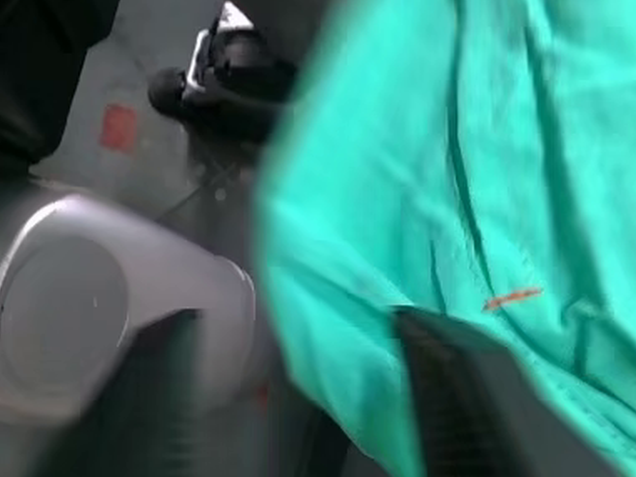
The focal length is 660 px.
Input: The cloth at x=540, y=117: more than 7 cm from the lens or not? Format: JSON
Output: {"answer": true}
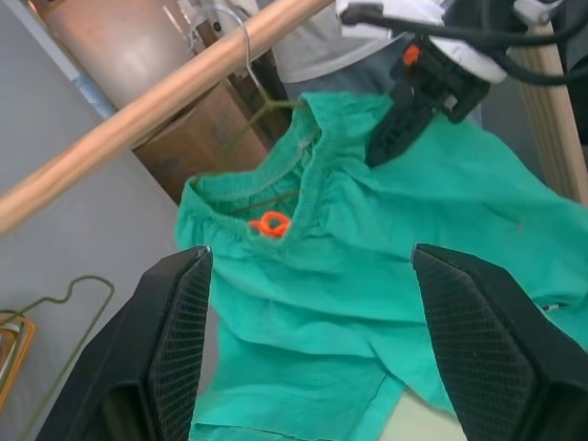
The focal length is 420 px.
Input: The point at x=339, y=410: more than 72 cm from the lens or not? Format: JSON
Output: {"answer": false}
